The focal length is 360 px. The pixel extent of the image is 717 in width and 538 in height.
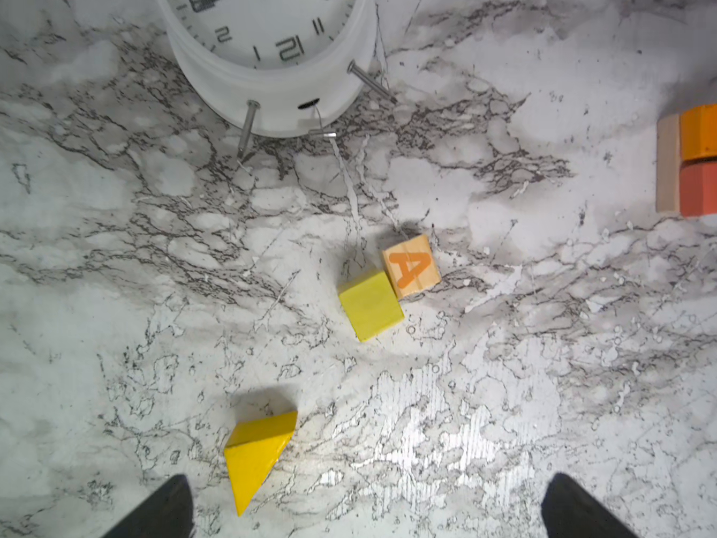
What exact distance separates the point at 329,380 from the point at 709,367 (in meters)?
0.282

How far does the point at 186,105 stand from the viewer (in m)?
0.221

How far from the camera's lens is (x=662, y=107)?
24.7cm

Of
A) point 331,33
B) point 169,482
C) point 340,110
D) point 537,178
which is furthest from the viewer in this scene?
point 537,178

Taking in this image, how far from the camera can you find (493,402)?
24.5cm

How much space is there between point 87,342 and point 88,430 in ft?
0.172

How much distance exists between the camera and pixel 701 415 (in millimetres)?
260

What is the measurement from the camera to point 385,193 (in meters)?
0.233

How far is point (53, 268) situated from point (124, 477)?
0.422ft

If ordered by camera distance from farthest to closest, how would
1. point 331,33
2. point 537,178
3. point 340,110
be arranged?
1. point 537,178
2. point 340,110
3. point 331,33

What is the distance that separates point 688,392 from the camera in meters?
0.258

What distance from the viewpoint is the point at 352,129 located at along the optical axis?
0.755 ft

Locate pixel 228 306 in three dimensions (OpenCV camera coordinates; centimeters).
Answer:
(-8.1, 2.3, 22.8)

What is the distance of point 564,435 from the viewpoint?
0.251 m

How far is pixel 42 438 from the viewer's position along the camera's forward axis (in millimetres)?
221

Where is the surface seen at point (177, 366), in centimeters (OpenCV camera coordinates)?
(-11.4, 5.9, 22.6)

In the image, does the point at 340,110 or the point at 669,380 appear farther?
the point at 669,380

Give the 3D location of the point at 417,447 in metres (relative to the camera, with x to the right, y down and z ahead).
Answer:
(0.042, 0.116, 0.242)

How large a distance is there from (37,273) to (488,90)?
295 millimetres

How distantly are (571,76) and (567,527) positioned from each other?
0.255 m

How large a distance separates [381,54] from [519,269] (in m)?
0.157

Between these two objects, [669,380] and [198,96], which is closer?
[198,96]

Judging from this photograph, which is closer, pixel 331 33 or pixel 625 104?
pixel 331 33
